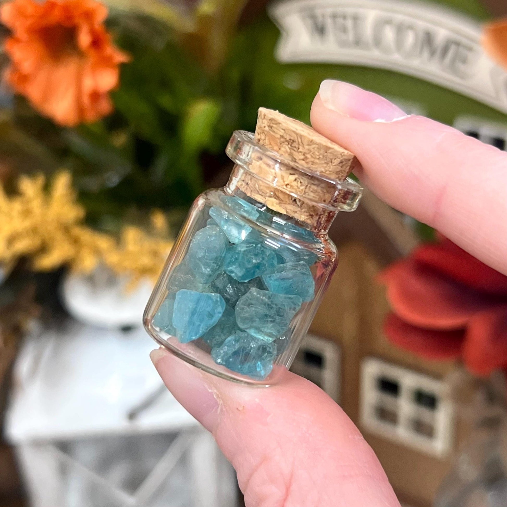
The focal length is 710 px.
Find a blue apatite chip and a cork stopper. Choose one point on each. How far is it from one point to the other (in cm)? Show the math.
Blue apatite chip: pixel (246, 355), depth: about 10.0 cm
Cork stopper: pixel (295, 169), depth: about 9.7 cm
Difference in the image plane: about 2.7 cm
Depth difference = 10.0 - 9.7 = 0.3 cm
Total distance = sqrt(difference in the image plane^2 + depth difference^2) = sqrt(2.7^2 + 0.3^2) = 2.7 cm
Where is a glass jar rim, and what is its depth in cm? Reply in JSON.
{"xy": [253, 150], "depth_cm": 9.9}
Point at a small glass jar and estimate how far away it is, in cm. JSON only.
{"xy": [249, 266], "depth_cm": 9.8}
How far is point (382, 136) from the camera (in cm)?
10.3
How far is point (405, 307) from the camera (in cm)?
13.3
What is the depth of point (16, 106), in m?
0.14
